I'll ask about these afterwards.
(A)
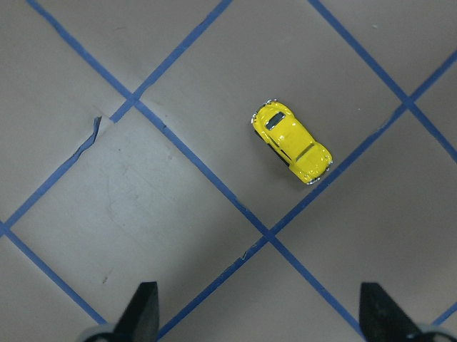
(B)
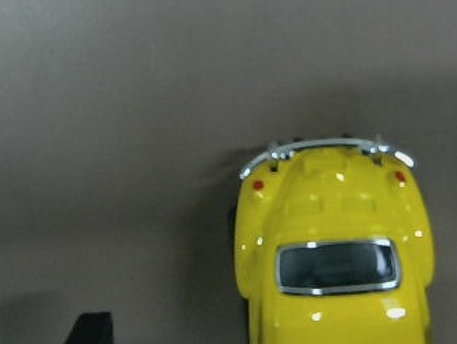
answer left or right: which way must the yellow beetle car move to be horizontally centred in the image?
left
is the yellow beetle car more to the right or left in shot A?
right
